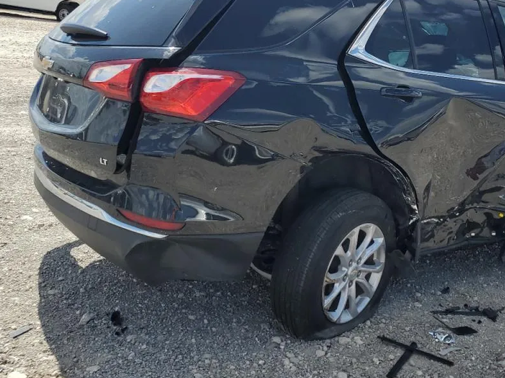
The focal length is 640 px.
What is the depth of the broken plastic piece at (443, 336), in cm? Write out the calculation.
Edges: (428, 333), (455, 339)
True span ≈ 15.2 cm
Apparent span = √((455 − 428)² + (339 − 333)²) = 28 px
Depth = focal length × true span / apparent span = 640 × 15.2 / 28 = 347.4 cm
